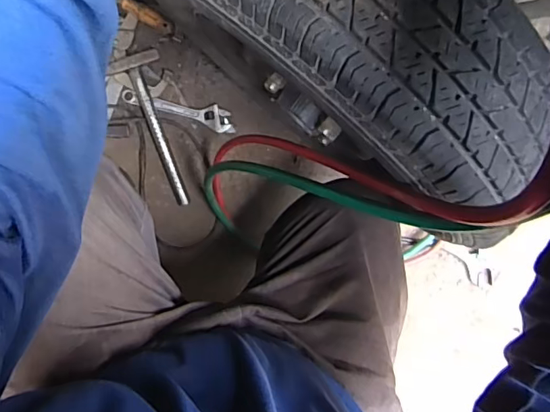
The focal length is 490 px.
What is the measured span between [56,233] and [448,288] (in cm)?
86.9

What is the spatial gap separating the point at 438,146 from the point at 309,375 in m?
0.269

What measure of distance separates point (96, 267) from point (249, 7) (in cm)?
26.4

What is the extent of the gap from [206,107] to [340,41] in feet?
2.020

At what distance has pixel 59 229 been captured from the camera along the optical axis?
334mm

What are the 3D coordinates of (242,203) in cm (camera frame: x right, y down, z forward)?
(-6.3, -0.5, 94.3)

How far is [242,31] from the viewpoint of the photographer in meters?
0.377

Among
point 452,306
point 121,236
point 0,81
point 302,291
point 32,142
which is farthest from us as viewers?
point 452,306

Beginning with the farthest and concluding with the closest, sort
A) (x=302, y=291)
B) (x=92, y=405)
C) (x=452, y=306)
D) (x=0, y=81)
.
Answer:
(x=452, y=306)
(x=302, y=291)
(x=92, y=405)
(x=0, y=81)

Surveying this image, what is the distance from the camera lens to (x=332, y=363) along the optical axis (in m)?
0.573

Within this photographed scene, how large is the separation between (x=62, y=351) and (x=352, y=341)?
0.319m

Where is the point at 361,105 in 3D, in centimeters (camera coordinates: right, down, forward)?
(6.3, -7.3, 35.6)

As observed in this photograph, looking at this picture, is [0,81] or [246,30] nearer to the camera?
[0,81]

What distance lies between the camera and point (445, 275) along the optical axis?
3.335ft

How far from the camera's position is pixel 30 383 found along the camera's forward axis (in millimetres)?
438

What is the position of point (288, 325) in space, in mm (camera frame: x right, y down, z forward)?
(16, 142, 585)

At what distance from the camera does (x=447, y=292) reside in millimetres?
1024

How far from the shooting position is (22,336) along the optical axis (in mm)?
336

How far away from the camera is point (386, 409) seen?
58.9 cm

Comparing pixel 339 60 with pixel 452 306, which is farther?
pixel 452 306

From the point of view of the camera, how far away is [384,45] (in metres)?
0.337

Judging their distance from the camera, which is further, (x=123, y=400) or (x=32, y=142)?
(x=123, y=400)

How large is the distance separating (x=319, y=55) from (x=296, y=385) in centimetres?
29.9
